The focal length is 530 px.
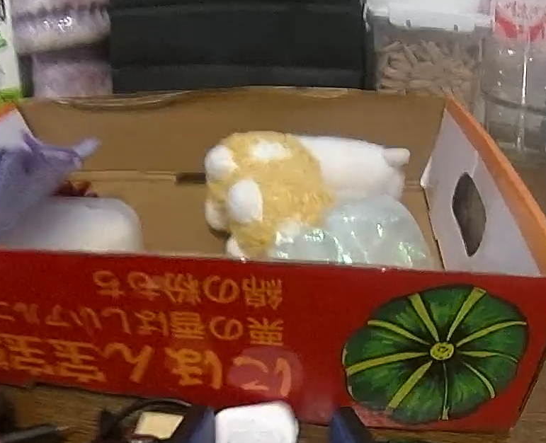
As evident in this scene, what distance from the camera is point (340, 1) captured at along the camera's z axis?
452 millimetres

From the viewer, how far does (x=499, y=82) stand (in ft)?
1.480

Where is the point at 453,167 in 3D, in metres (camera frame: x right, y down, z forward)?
(0.107, -0.034, 0.301)

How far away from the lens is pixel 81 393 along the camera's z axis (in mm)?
196

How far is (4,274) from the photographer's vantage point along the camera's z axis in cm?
16.4

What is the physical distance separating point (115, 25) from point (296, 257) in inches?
16.56

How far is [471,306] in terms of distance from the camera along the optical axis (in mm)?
147

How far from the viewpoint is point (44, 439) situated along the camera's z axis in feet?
0.547

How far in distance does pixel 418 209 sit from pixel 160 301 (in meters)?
0.225

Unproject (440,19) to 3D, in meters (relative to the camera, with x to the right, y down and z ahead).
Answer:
(0.150, -0.188, 0.438)

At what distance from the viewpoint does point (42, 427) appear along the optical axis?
167mm

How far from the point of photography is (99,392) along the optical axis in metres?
0.195

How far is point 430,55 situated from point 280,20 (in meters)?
0.143

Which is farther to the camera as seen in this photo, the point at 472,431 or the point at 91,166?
the point at 91,166

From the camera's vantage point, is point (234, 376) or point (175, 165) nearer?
point (234, 376)

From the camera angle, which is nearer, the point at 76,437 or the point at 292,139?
the point at 76,437

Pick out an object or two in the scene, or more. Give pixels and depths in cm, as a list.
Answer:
- small white charger (258, 437): 15.4 cm
- red cardboard box (159, 335): 16.7 cm

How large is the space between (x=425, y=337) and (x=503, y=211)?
8.4cm
